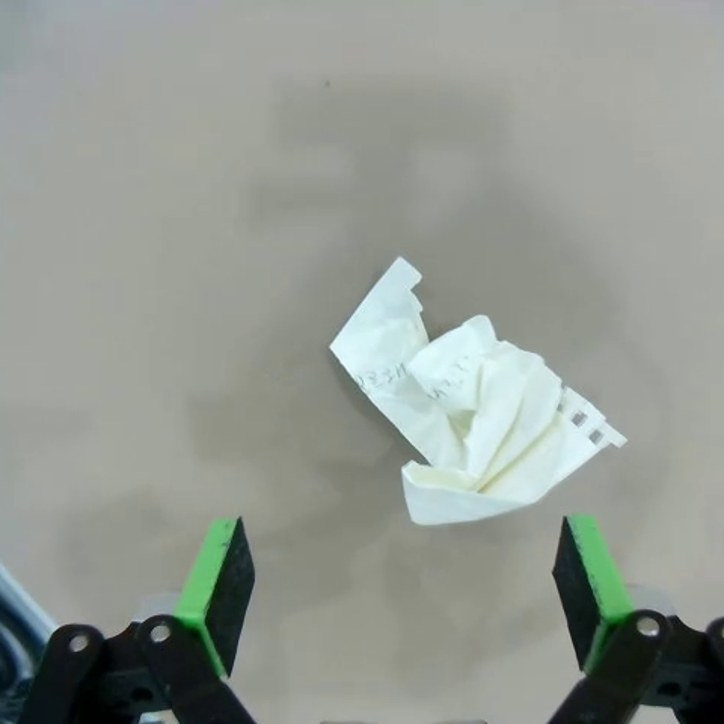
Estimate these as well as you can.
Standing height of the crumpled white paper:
2.9 cm
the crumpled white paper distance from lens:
18.2 cm
